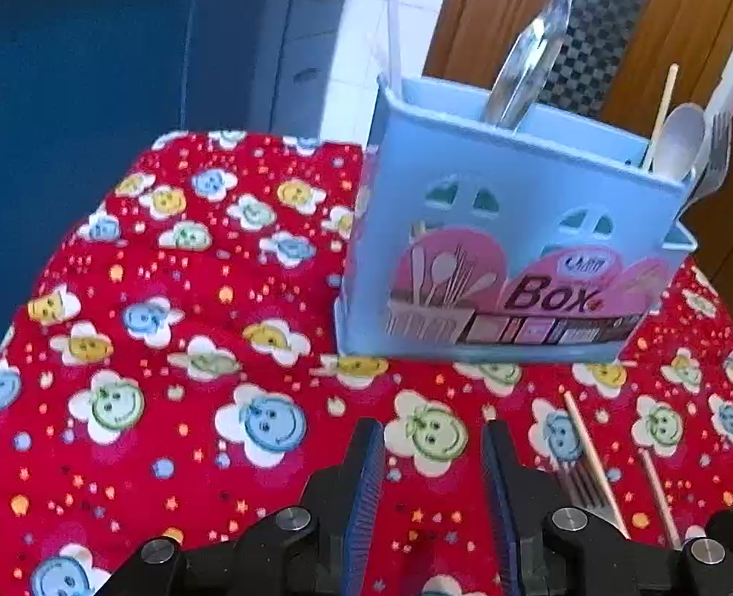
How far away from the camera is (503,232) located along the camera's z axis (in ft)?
0.611

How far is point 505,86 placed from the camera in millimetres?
199

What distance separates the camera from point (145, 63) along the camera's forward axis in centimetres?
55.6

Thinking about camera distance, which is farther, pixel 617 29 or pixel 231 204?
pixel 617 29

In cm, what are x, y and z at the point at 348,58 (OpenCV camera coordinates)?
(-8.0, -76.0, 131.4)

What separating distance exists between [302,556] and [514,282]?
16.2 cm

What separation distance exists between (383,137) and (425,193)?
0.028 metres

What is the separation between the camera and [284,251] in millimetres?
302

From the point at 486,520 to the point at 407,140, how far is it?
0.161 meters

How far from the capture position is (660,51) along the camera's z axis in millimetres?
997

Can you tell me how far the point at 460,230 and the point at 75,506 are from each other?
0.664 ft

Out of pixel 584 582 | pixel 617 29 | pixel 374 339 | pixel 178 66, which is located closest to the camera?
pixel 584 582

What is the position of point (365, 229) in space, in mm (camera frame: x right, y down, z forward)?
(-1, -30, 199)

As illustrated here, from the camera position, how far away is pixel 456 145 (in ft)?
0.534

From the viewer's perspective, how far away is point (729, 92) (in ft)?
3.161

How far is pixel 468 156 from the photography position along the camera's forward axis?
0.542 feet

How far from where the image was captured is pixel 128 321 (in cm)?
23.8

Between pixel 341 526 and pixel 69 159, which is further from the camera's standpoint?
pixel 69 159

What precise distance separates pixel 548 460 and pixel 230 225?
0.851 ft

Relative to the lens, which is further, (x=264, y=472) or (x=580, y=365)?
(x=580, y=365)

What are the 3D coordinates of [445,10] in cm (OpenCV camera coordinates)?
(19.8, -83.7, 112.5)

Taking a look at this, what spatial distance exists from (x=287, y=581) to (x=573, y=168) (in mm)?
172

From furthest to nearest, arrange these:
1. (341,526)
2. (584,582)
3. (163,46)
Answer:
(163,46) → (341,526) → (584,582)
